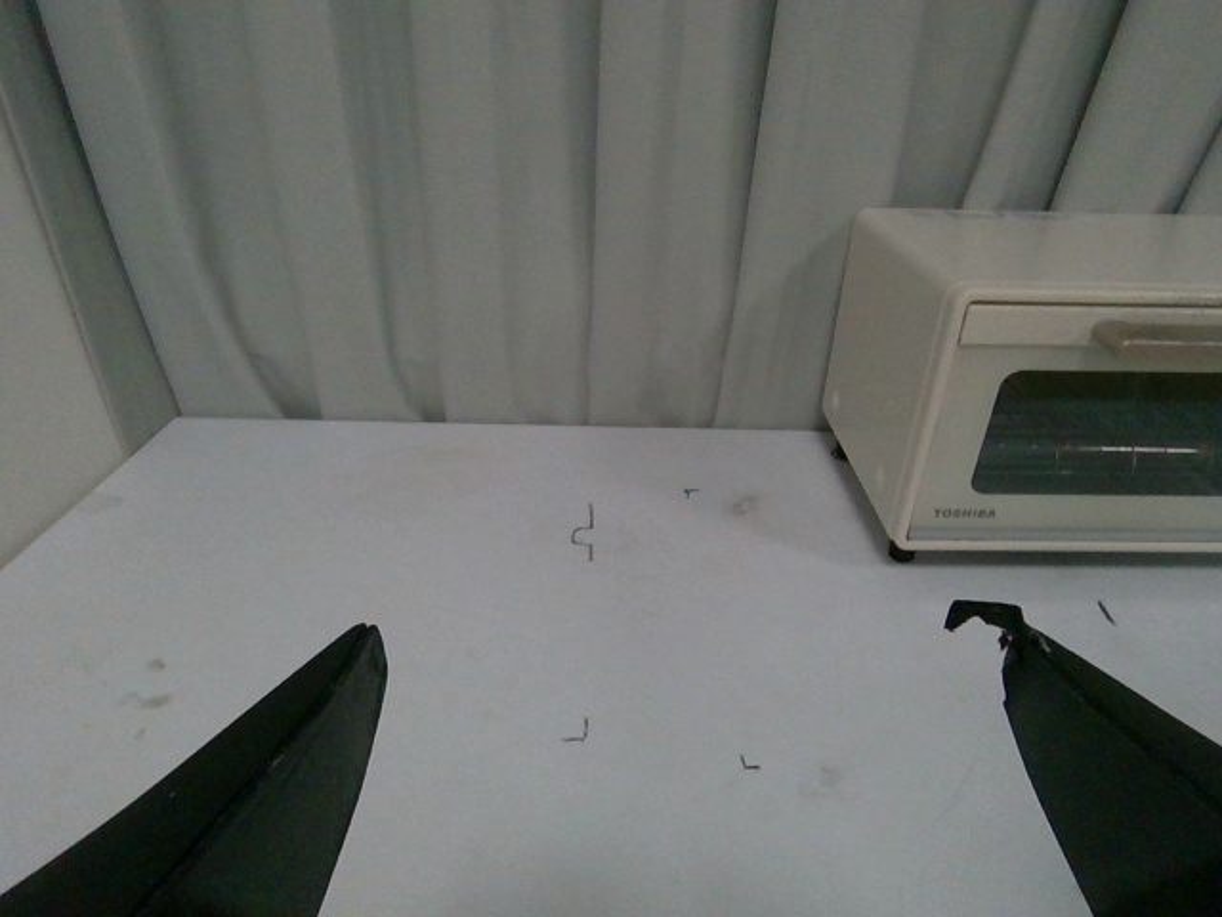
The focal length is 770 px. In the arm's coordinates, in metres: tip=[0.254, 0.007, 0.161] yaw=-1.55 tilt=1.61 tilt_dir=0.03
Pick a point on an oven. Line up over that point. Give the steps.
Oven: at (1041, 383)
Spot straight below the gripper: below the image
Offset right in the image ≈ 0.251 m
Offset up in the image ≈ 0.344 m
Image right, in the arm's axes = (cos(yaw), sin(yaw)) = (cos(-1.55), sin(-1.55)) = (0.021, -1.000)
Image up, in the arm's axes = (-sin(yaw), cos(yaw)) = (1.000, 0.021)
Move = offset right · image right + offset up · image up = 0.251 · (0.021, -1.000) + 0.344 · (1.000, 0.021) = (0.349, -0.244) m
Target = tip + move = (0.254, 0.007) + (0.349, -0.244) = (0.603, -0.237) m
Length of the move = √(0.349² + (-0.244)²) = 0.426 m
Lined up already (within 0.02 m)? 0.426 ≥ 0.02, so no
